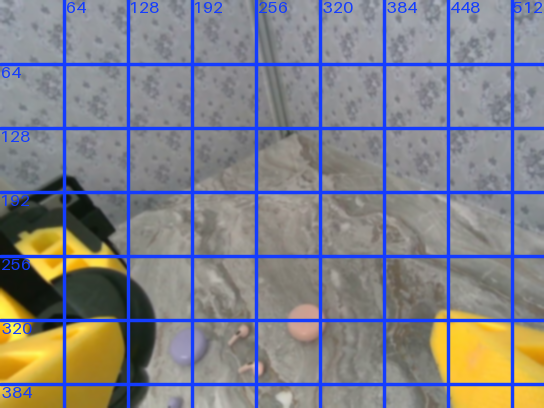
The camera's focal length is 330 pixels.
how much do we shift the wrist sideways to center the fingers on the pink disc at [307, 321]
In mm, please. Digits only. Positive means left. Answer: -43
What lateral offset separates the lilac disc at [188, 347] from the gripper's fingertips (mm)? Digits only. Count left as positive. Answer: 111
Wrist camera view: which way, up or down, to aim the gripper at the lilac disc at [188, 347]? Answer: down
